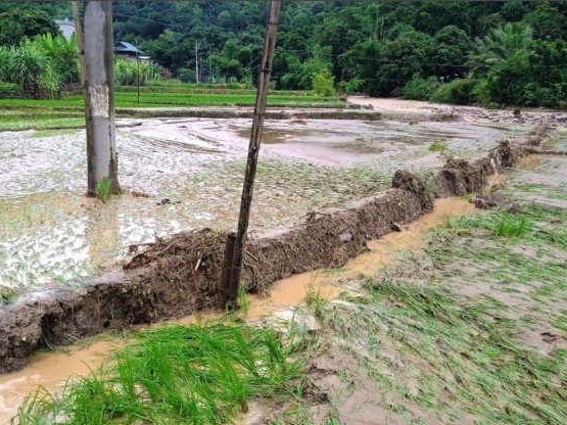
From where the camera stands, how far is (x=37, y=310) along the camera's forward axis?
286cm

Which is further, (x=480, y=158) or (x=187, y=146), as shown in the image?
(x=187, y=146)

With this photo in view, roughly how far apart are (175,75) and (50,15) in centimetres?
1421

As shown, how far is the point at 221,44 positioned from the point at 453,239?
55.4 meters

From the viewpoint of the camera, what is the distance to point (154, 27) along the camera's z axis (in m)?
61.5

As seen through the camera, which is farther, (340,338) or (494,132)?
(494,132)

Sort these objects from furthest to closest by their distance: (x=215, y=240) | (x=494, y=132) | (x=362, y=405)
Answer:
(x=494, y=132) > (x=215, y=240) > (x=362, y=405)

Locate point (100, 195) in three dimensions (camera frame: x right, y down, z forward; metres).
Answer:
(-2.08, -0.19, 5.98)

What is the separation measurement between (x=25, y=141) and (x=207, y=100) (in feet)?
59.8

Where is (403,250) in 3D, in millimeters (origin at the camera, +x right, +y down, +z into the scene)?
(1089, 350, 4886)

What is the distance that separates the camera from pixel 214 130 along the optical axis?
16676 mm

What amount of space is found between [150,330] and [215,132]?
13.3 metres

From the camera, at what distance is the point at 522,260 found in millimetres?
4464

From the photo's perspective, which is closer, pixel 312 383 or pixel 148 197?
pixel 312 383

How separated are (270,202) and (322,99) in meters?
28.9

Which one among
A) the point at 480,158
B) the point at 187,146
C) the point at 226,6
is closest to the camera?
the point at 480,158

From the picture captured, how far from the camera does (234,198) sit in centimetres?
634

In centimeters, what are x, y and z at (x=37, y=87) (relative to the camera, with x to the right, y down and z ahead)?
(-1191, -605, 2537)

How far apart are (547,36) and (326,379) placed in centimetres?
3970

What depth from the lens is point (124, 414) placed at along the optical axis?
7.41 feet

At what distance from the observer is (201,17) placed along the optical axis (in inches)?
2472

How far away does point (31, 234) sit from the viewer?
174 inches

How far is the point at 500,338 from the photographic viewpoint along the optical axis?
3032 mm
